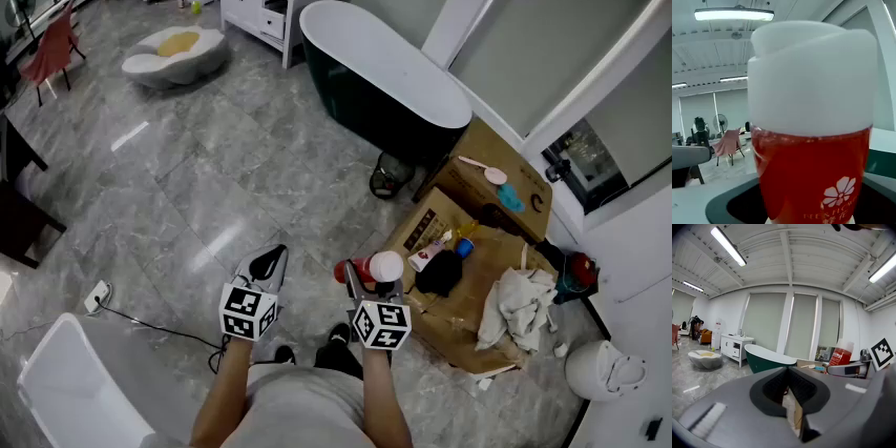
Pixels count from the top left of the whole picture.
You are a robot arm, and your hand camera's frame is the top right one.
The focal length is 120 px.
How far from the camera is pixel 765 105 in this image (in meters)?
0.053

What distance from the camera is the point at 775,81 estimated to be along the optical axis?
49mm

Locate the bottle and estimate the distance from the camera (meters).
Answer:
[808, 178], 0.046 meters

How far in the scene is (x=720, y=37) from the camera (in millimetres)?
2187

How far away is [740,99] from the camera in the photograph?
4.957 m

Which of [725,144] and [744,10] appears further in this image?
[725,144]

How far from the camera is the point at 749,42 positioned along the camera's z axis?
2783 millimetres

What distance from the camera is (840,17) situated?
5.369 ft

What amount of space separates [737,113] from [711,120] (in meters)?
1.043

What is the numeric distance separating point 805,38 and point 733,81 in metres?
5.213

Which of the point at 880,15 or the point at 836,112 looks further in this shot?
the point at 880,15

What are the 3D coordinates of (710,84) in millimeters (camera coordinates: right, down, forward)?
(-2823, -1037, 4538)

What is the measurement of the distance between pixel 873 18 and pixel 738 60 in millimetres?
3664

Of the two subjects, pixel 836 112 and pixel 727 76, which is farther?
pixel 727 76

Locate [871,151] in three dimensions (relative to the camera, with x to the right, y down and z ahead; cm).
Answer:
(76.9, 36.8, 89.1)

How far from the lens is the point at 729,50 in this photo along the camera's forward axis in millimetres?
3025

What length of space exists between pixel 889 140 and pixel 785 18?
272.5 cm

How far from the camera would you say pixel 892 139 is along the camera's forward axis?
111.5 cm
